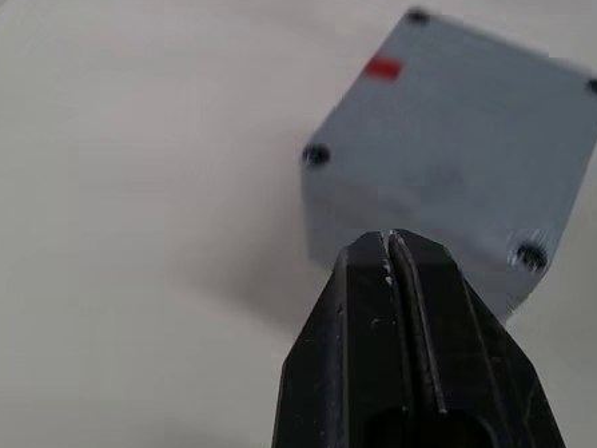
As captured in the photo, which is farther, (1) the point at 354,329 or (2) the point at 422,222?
(2) the point at 422,222

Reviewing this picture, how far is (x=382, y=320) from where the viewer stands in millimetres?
66

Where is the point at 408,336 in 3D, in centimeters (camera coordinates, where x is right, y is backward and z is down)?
(1.4, -6.6, 1.4)

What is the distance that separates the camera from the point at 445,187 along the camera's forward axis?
13.3 centimetres

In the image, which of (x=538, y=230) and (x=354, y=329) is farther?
(x=538, y=230)

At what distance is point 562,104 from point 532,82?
0.012m

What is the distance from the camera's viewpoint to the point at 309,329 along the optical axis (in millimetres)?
69

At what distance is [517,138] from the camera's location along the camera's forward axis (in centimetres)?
14.3

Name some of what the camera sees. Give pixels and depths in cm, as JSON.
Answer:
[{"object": "lid", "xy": [464, 149], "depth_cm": 14.1}]

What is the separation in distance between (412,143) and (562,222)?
0.044 metres

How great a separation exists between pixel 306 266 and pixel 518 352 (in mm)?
126

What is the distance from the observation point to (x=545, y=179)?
135 mm

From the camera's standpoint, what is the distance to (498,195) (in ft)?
0.431

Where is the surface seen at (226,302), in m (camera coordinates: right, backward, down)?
(-0.024, -0.181, 0.027)

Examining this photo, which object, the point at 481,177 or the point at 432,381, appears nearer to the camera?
the point at 432,381

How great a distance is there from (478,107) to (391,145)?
31mm

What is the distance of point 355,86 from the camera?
0.156 meters

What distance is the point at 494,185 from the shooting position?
5.26 inches
